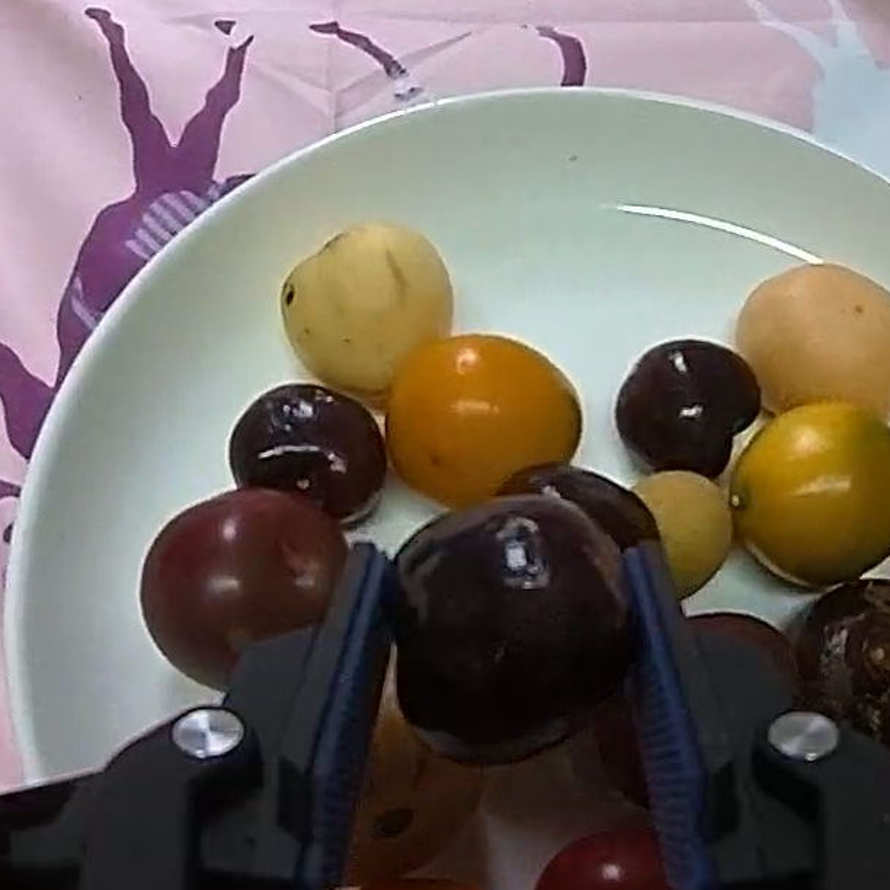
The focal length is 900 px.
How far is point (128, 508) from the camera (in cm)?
17.4
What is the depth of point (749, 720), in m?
0.086
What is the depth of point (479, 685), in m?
0.102
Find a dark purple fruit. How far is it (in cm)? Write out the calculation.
Location: (511, 631)
Edge pixels: (399, 649), (628, 608)
Span in the image = √((628 - 399)² + (649 - 608)²) = 233 px
True span ≈ 2.9 cm
Depth = focal length · true span / span in the image = 900 · 2.9 / 233 = 11.2 cm
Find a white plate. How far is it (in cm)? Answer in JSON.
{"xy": [591, 188], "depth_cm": 23.6}
